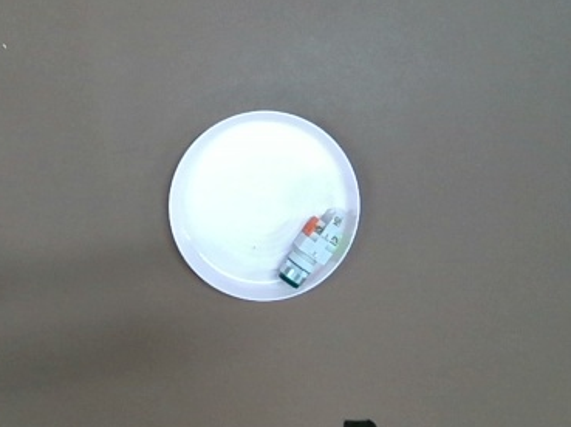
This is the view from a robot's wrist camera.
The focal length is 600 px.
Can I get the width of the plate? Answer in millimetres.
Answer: 185 millimetres
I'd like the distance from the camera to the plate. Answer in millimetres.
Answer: 592 millimetres
